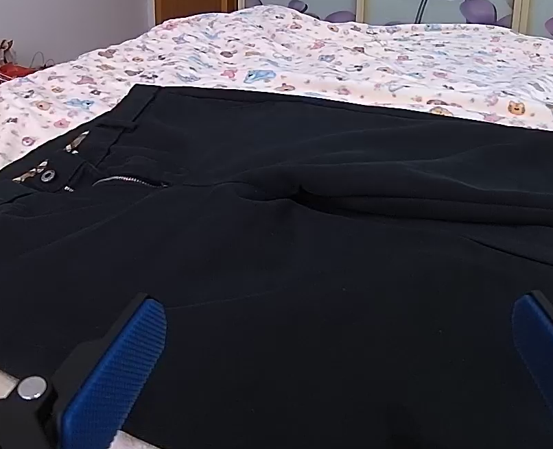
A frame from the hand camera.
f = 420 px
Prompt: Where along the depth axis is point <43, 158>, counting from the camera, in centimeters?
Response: 38.4 centimeters.

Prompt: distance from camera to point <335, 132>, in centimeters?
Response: 39.5 centimeters.

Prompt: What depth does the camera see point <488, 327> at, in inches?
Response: 7.1 inches.

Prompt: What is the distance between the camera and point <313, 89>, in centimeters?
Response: 56.2 centimeters.

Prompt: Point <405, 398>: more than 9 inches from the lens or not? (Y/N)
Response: N.

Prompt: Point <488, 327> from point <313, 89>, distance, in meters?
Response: 0.453 meters.

